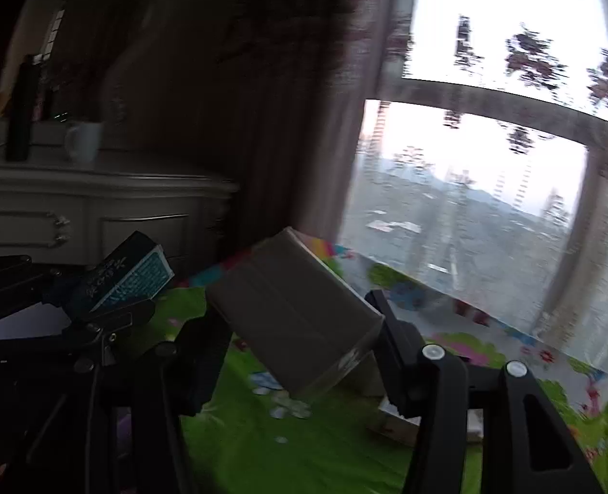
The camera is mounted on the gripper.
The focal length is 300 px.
Q1. How far does the tilted grey carton @ 291,316 lie from the point of view of this shot? [m] Use a full sentence.
A1. Relative to the camera, the tilted grey carton @ 291,316 sits at a depth of 0.085 m.

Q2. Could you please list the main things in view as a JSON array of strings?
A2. ["gripper", "boxes", "colourful patterned cloth", "mug", "cabinet", "dark bottle-like object", "window", "curtains"]

Q3. I'd like the distance from the camera to the spot at 437,251. [m] Use a full sentence.
A3. The image puts the spot at 437,251 at a depth of 0.707 m.

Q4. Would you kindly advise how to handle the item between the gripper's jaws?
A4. Grip its sides gently, without crushing.

Q5. Who's closer to the camera, the spot at 546,143 or the spot at 433,381? Use a full sentence.
A5. Comparing the spot at 546,143 with the spot at 433,381, the nearer to the camera is the spot at 433,381.

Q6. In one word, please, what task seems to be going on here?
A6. Grasping

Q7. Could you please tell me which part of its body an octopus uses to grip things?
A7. An octopus grips things with the suckers on its arms.

Q8. At what distance from the camera does the white mug @ 84,141 appear? [m] Use a full sentence.
A8. The white mug @ 84,141 has a depth from the camera of 0.458 m.

